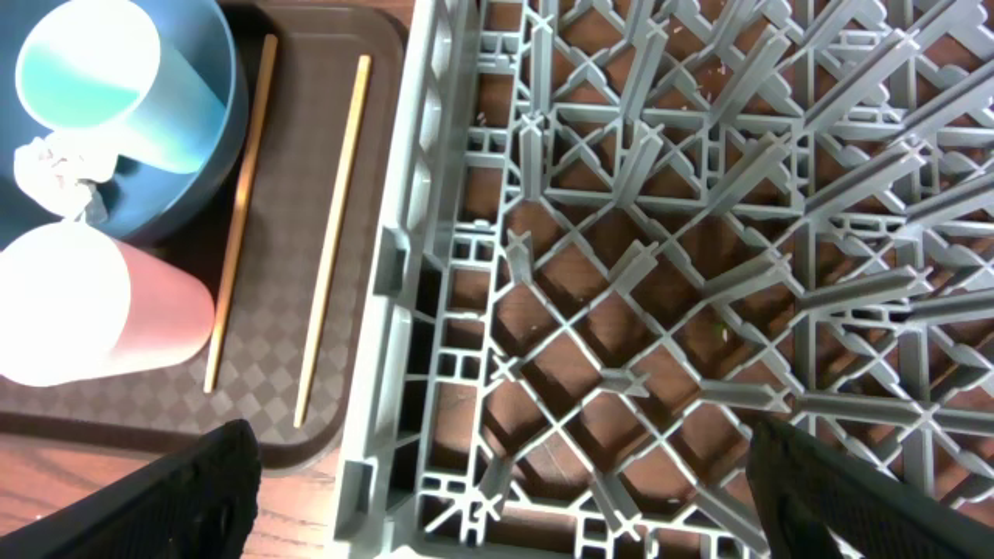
Input: left or right of the gripper, the light-blue cup?
Output: Hmm, left.
Input: How far does the TCP still need to travel forward to reach the level of the light-blue cup (cm)?
Output: 23.2cm from the fingertips.
Input: Along the gripper frame's vertical axis, how far is the light-blue cup from where the gripper points (cm)?
Output: You need 5.3cm up.
